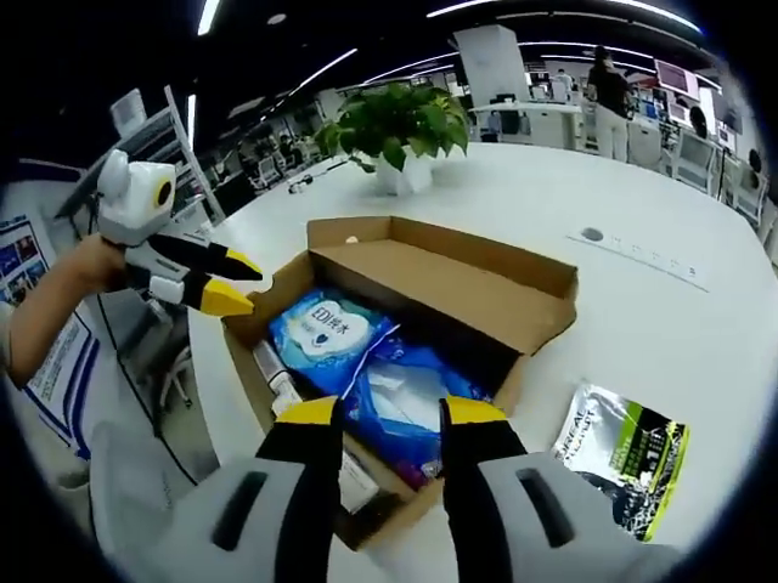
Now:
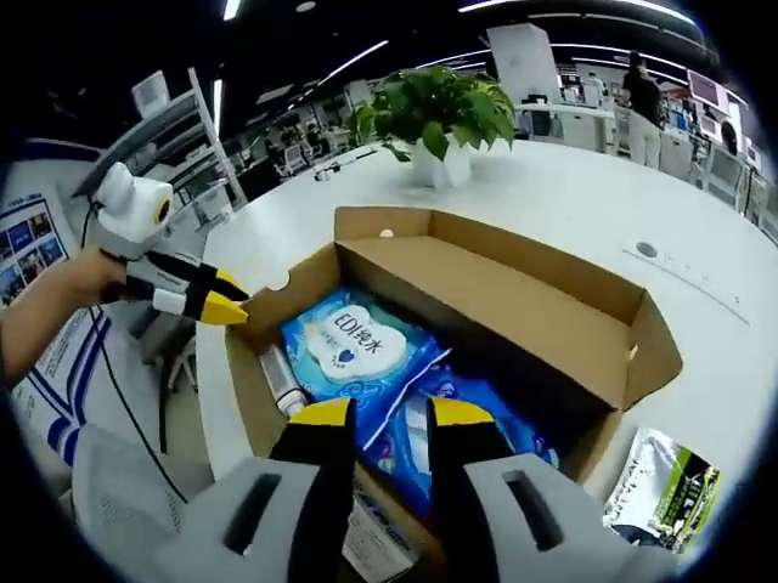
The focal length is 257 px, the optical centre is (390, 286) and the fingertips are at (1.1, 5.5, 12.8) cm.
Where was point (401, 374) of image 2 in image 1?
[364, 347]
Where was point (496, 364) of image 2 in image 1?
[437, 333]
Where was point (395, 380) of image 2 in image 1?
[360, 352]
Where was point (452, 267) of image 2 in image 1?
[405, 264]
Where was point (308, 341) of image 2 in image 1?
[291, 333]
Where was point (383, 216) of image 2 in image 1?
[349, 225]
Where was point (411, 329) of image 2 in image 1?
[371, 314]
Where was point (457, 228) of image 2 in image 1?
[413, 231]
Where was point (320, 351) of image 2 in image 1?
[301, 338]
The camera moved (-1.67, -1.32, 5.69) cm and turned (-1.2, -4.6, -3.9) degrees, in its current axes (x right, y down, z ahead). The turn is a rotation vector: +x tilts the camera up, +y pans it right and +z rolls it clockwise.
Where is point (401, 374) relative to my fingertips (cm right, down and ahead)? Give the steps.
Same point in image 1: (364, 347)
Lens distortion: too large to triangulate
Depth ≈ 17.4 cm
Right of the camera ≈ 0.8 cm
Down from the camera ≈ 6.2 cm
Offset = (right, down, depth) - fingertips = (0.8, 6.2, 17.4) - (1.1, 5.5, 12.8) = (-0.3, 0.7, 4.6) cm
Is that point where the fingertips would close? no
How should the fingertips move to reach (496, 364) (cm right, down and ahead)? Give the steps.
Same point in image 1: (437, 333)
Lens distortion: too large to triangulate
Depth ≈ 14.1 cm
Right of the camera ≈ 6.4 cm
Down from the camera ≈ 4.7 cm
Offset = (right, down, depth) - fingertips = (6.4, 4.7, 14.1) - (1.1, 5.5, 12.8) = (5.3, -0.8, 1.3) cm
Is that point where the fingertips would close? no
